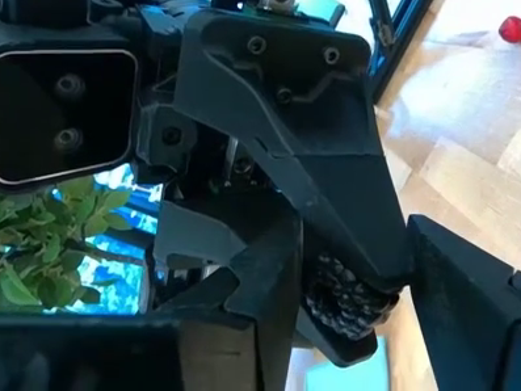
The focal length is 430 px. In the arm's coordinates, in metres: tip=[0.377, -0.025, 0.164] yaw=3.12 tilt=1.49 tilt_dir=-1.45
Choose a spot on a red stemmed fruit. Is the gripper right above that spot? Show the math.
Red stemmed fruit: pixel (511, 30)
Where the gripper would land: (356, 233)
Offset right in the picture ~ 0.064 m
Offset up in the picture ~ 0.292 m
Picture right, in the arm's axes = (cos(yaw), sin(yaw)) = (cos(3.12), sin(3.12)) = (-1.000, 0.022)
Picture up, in the arm's axes = (-sin(yaw), cos(yaw)) = (-0.022, -1.000)
Move = offset right * picture right + offset up * picture up = 0.064 * (-1.000, 0.022) + 0.292 * (-0.022, -1.000) = (-0.070, -0.291) m
Target = tip + move = (0.377, -0.025) + (-0.070, -0.291) = (0.307, -0.316) m
Length of the move = sqrt((-0.070)**2 + (-0.291)**2) = 0.299 m
Lined up (within 0.02 m)? 0.299 >= 0.02, so no
